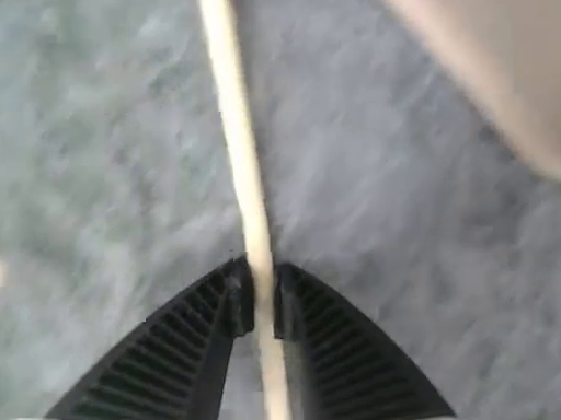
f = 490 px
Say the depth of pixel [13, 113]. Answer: 10.5 cm
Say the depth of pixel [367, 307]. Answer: 12.5 cm
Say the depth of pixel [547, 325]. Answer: 13.1 cm
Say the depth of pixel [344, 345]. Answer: 9.8 cm
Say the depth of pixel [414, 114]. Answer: 11.3 cm
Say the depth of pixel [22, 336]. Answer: 12.0 cm
